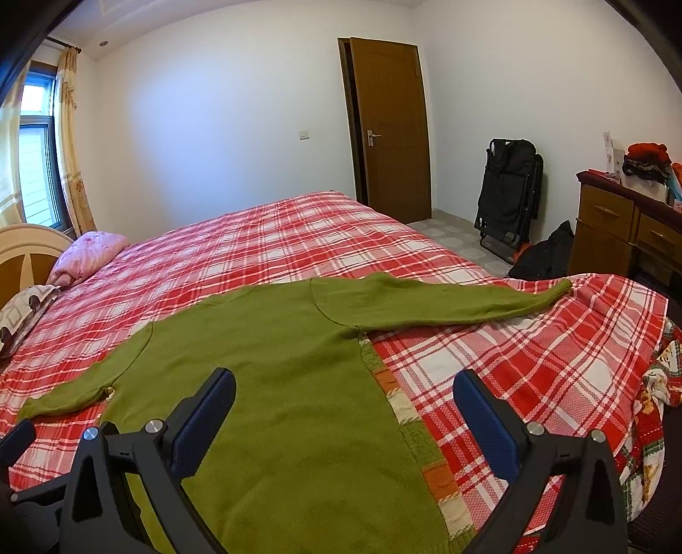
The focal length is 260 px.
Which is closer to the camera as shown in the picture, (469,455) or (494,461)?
(494,461)

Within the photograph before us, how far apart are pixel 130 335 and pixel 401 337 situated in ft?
1.730

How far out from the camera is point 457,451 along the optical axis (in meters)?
0.185

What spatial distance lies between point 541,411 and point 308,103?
2547 mm

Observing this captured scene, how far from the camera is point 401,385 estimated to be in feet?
0.871

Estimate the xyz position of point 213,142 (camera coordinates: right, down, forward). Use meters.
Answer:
(-1.100, -1.184, 1.878)

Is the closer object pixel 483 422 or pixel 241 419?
pixel 483 422

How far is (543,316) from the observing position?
0.308 meters

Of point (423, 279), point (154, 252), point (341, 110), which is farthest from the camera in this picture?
point (341, 110)

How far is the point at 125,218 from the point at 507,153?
3225 millimetres

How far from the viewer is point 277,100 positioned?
6.262 feet

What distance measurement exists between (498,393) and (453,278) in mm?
257

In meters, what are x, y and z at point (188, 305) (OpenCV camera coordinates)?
(-0.319, 0.056, 0.483)

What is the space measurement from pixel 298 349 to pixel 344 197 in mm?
1048

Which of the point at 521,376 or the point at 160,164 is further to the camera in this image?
the point at 160,164

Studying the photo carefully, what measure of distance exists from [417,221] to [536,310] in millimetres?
2537

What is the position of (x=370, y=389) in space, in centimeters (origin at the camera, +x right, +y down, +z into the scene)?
(3.1, 12.2, 26.6)

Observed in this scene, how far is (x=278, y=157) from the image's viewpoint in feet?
7.004

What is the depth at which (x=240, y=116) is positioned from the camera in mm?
1864

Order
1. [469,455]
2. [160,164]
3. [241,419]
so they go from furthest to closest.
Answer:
[160,164] > [241,419] > [469,455]

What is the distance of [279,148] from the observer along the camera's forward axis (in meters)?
2.107

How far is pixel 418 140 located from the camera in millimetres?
2372

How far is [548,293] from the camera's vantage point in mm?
349
